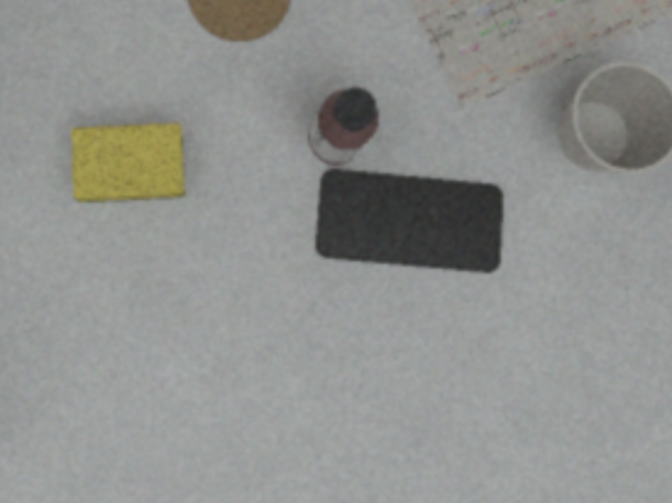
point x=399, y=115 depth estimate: 92.2 centimetres
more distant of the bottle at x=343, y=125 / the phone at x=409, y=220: the phone
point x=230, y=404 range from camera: 89.0 centimetres
